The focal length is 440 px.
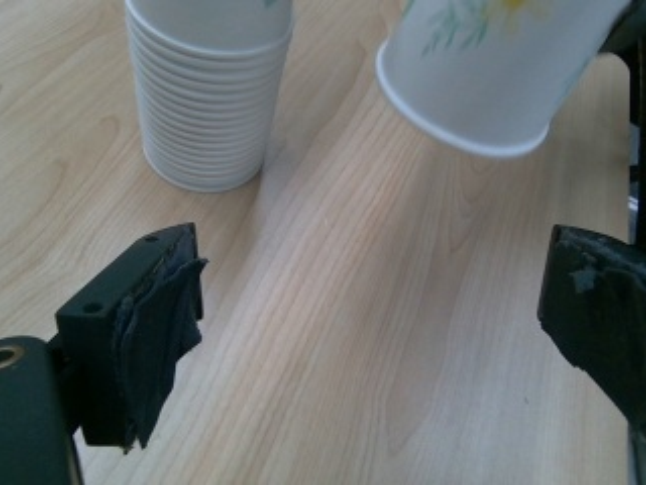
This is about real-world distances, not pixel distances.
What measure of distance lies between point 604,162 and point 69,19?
423mm

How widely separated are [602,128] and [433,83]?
34.0 centimetres

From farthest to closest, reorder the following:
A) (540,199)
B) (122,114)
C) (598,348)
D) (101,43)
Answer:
(540,199) → (101,43) → (122,114) → (598,348)

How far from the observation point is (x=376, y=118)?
322 mm

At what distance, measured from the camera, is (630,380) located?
75 millimetres

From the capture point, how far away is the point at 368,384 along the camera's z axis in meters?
0.221

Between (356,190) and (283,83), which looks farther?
(283,83)

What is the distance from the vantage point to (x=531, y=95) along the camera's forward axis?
131mm

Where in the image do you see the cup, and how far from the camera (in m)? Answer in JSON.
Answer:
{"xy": [489, 65], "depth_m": 0.127}

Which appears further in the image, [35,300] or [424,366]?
[424,366]

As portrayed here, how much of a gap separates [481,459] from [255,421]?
0.114 metres

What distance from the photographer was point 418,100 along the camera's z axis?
0.468ft

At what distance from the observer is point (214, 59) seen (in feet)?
0.583

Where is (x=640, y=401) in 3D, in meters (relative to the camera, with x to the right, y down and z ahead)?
(0.054, 0.027, 0.073)

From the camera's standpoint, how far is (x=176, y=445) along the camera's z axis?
187mm

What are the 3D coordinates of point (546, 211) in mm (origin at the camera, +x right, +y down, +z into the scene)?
(163, -23, 318)

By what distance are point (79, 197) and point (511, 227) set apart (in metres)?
0.269

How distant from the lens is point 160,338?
0.079m
